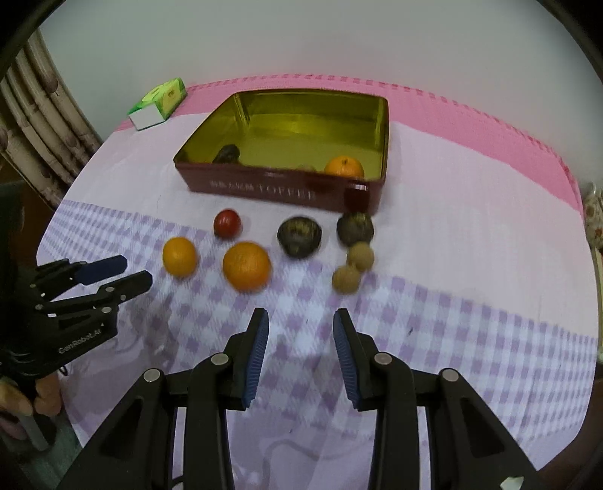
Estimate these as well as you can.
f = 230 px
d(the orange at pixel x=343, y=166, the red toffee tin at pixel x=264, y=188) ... 3.2 inches
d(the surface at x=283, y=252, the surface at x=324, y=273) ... 1.7 inches
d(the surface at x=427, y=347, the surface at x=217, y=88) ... 24.2 inches
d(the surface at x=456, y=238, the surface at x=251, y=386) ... 9.0 inches
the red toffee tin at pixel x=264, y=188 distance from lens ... 8.8 inches
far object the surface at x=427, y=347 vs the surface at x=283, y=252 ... the surface at x=283, y=252
